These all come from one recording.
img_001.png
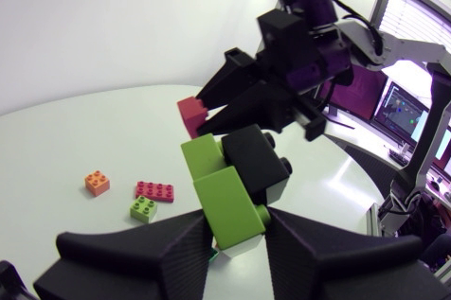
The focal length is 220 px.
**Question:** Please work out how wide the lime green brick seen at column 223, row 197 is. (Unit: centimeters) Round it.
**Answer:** 2cm.

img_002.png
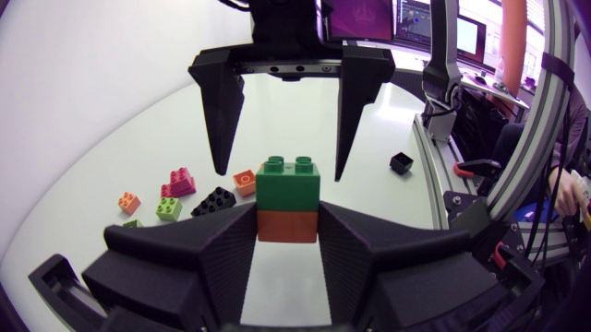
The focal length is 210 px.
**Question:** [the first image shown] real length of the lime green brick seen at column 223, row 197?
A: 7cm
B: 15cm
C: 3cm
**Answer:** C

